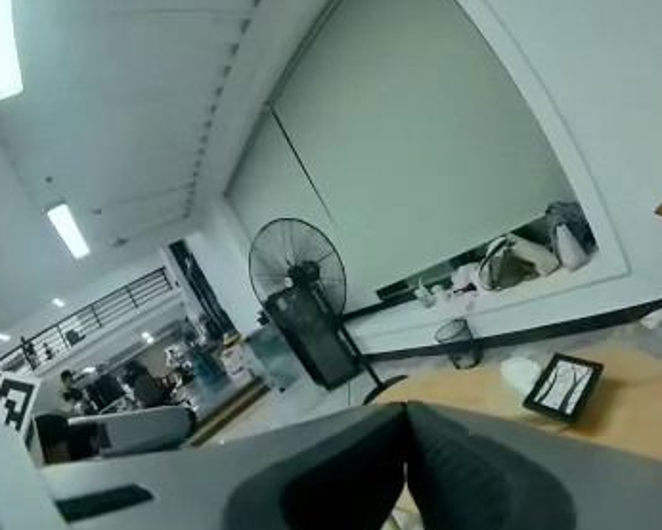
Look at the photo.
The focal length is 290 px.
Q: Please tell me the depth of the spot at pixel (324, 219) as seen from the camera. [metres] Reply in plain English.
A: The camera sees the spot at pixel (324, 219) at a depth of 2.602 metres.
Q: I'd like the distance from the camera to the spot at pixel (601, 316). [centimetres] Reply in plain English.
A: The camera is separated from the spot at pixel (601, 316) by 101.0 centimetres.
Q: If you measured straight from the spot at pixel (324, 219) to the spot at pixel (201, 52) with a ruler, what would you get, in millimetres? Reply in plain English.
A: The distance from the spot at pixel (324, 219) to the spot at pixel (201, 52) is 1696 millimetres.
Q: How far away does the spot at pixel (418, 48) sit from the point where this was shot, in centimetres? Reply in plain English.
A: In camera coordinates, the spot at pixel (418, 48) has a depth of 138.5 centimetres.
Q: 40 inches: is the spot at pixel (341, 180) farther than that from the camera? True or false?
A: true
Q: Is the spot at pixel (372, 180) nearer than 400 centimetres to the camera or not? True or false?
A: true
